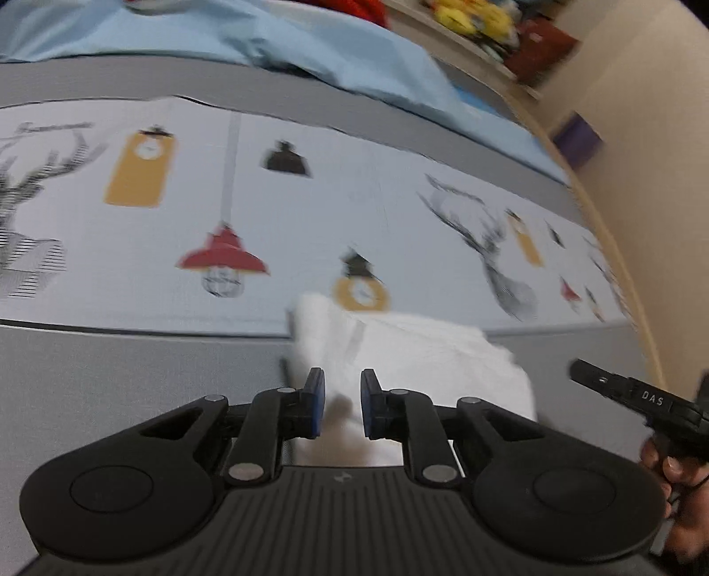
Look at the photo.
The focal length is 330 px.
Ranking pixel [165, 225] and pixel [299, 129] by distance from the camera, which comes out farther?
pixel [299, 129]
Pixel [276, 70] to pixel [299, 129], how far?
approximately 191 mm
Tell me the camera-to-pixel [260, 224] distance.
approximately 300 mm
